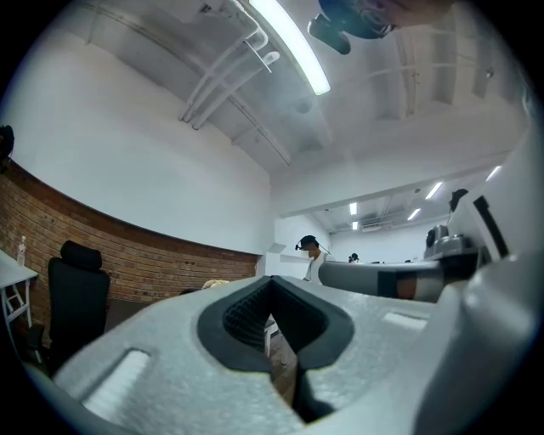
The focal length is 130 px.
Straight-line distance, point 218,243 to point 359,183? In m, please. Answer in JSON.
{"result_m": 2.13}
What's the z-distance of point 280,198 from the camera? In m, please. Answer in JSON.
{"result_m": 2.47}
Find the depth of point 164,188. In m, please. Answer in JSON.
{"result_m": 1.05}
Identify the one closer to the camera: point 359,183 or point 309,182. Answer in JSON.
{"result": "point 359,183"}
